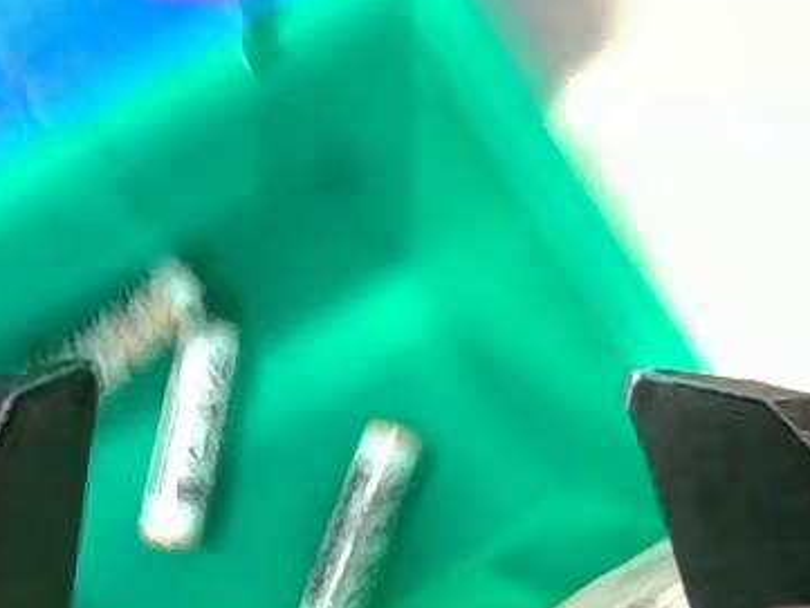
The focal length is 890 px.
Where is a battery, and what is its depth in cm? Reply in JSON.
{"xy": [382, 470], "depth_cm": 19.6}
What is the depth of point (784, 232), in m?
0.210
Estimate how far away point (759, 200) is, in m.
0.210
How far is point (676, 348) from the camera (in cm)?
12.9
